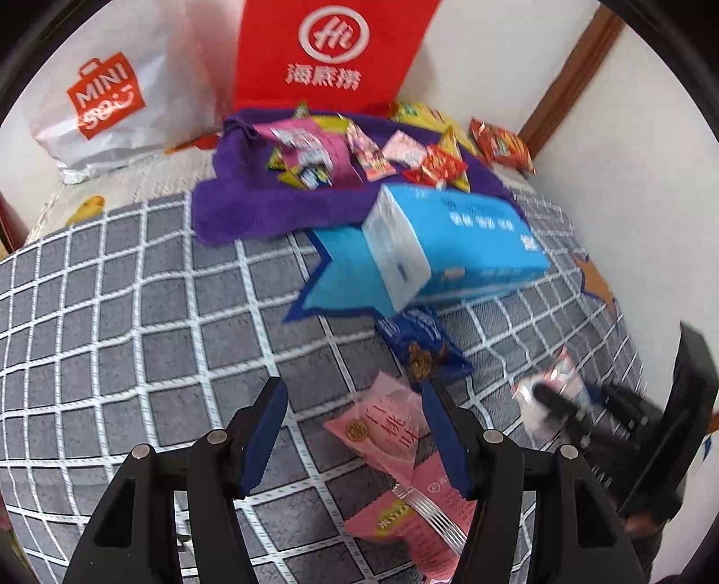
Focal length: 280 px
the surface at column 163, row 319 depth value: 15.2cm
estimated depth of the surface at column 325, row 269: 20.7cm
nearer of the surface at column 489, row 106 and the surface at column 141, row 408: the surface at column 141, row 408
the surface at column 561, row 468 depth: 5.2cm
